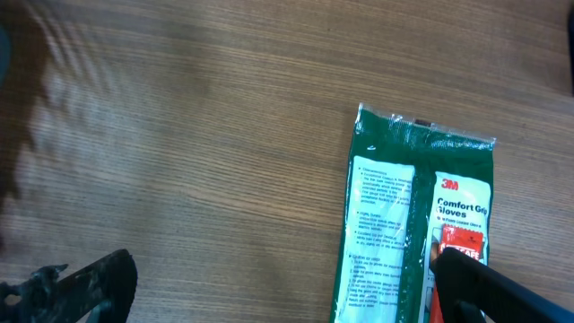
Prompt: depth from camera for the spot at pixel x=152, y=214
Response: Approximately 218 millimetres.

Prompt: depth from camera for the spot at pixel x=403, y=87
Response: Approximately 262 millimetres.

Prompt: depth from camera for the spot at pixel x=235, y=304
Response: Approximately 217 millimetres.

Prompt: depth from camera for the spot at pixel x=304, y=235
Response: Approximately 231 millimetres.

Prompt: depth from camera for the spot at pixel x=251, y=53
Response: Approximately 247 millimetres.

